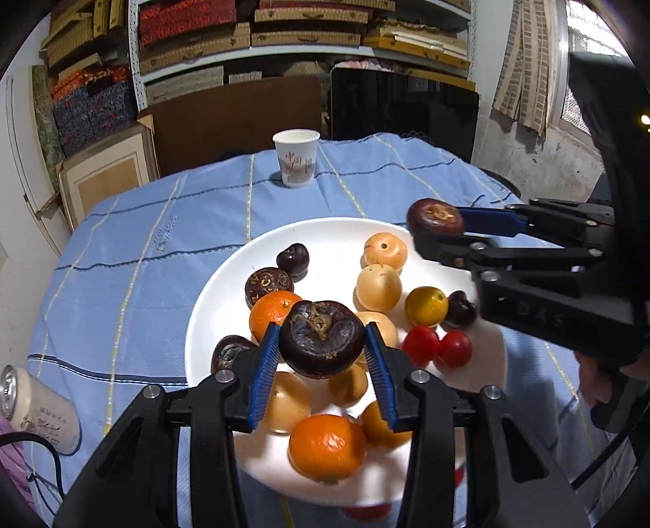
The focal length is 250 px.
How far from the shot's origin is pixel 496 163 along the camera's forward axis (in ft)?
4.045

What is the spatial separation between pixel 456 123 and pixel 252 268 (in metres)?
1.575

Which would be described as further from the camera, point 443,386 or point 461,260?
point 461,260

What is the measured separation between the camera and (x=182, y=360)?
0.185 meters

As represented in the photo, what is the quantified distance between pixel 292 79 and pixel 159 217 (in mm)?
994

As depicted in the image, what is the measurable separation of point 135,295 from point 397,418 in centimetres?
29.3

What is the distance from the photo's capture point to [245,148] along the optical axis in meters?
1.065

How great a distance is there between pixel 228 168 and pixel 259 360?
0.457 m

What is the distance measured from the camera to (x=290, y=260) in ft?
0.741

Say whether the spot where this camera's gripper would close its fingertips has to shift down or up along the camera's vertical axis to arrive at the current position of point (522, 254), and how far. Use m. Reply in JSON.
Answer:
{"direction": "up", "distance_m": 0.041}

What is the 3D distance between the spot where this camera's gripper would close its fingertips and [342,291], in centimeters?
10.7

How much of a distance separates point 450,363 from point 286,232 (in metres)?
0.193

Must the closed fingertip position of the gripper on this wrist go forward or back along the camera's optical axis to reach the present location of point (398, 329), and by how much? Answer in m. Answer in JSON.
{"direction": "forward", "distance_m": 0.074}

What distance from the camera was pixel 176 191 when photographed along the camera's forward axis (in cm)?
39.9

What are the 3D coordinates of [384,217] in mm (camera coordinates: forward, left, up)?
(332, -86, 69)

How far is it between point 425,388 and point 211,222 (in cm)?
33.8

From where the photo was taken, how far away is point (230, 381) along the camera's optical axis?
73 mm

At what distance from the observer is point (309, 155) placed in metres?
0.356

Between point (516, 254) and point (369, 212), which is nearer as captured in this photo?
point (516, 254)

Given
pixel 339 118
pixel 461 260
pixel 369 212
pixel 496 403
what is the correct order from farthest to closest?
pixel 339 118
pixel 369 212
pixel 461 260
pixel 496 403

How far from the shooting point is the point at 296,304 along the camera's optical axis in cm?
12.1

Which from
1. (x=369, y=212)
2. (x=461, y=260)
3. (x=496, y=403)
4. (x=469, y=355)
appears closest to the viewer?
(x=496, y=403)

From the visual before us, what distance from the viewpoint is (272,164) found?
0.452 metres

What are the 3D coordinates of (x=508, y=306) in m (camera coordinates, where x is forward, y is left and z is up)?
(0.073, -0.069, -0.014)

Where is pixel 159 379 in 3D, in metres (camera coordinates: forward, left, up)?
(0.170, 0.142, -0.098)

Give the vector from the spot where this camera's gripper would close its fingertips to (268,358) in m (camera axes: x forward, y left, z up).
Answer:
(-0.039, 0.020, 0.000)

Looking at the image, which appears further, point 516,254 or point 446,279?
point 446,279
